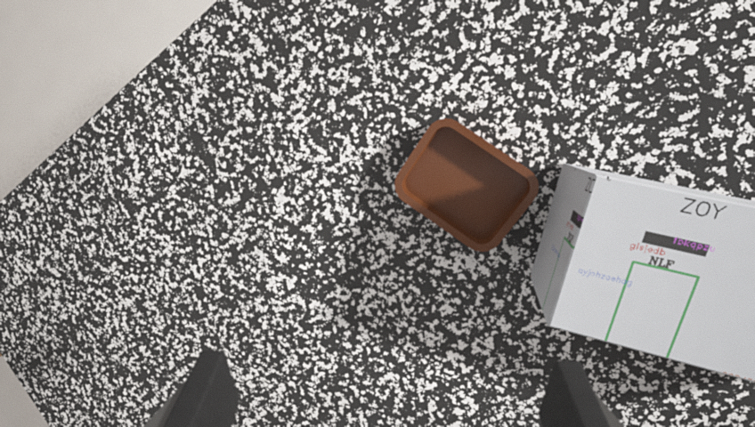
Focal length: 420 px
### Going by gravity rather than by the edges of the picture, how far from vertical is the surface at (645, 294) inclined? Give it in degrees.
90 degrees

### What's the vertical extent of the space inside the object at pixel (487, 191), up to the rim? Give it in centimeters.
1.2cm

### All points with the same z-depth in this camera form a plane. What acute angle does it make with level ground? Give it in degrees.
17 degrees

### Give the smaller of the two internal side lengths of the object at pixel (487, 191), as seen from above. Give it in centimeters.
4.7cm

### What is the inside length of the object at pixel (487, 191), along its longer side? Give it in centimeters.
6.3cm

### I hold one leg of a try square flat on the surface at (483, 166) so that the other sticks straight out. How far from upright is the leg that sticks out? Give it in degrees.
0 degrees

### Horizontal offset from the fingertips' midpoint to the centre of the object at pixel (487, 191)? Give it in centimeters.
2.6cm

